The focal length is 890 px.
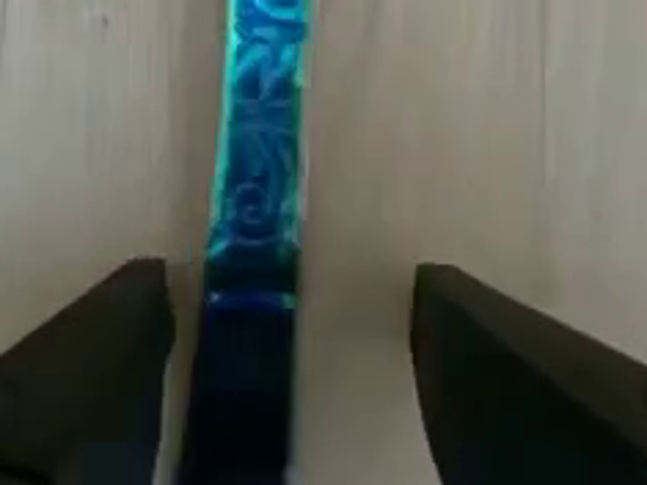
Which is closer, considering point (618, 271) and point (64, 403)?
point (64, 403)

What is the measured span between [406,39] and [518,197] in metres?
0.023

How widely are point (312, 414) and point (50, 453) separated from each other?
0.172ft

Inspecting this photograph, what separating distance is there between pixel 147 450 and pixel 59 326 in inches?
0.74

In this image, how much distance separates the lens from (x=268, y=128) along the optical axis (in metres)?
0.102

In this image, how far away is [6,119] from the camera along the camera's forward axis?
0.101 m

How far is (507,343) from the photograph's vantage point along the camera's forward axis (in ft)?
0.283

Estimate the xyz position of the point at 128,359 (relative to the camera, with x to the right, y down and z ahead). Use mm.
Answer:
(-18, 11, 82)

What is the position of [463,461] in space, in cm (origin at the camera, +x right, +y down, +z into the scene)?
(1.3, 2.1, 9.4)

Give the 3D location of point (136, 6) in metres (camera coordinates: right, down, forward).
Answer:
(-0.022, -0.028, 0.102)

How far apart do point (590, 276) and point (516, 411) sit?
0.036m

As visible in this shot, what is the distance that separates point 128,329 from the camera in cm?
8.5

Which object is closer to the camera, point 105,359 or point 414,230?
point 105,359

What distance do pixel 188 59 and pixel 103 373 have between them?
1.73 inches

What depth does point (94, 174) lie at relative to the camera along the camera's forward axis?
0.104 metres

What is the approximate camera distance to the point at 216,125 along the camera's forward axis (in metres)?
0.105

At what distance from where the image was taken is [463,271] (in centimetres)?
11.1

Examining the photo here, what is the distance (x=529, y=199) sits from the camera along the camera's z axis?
11.2 cm

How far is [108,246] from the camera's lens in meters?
0.105

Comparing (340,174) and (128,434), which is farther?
(340,174)

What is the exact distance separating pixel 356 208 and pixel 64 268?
0.117ft
